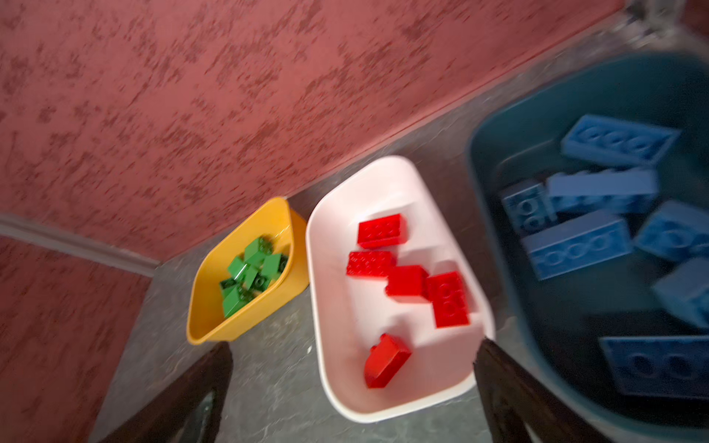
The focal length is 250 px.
Measuring distance in pixels from the image's bottom edge, which of the blue lego located at (592, 239) or the small light-blue brick located at (604, 140) is farther?
Answer: the small light-blue brick
If grasping right here misses the small light-blue brick located at (604, 140), was the gripper too far to the right or left in the camera view?
Answer: left
Treated as a south-up map, would the blue lego located at (592, 239) lie to the south of the small light-blue brick located at (604, 140)?
Answer: no
Suppose a sheet of paper hides the photo's left half. Would most of the blue lego located at (592, 239) be hidden?
Answer: no
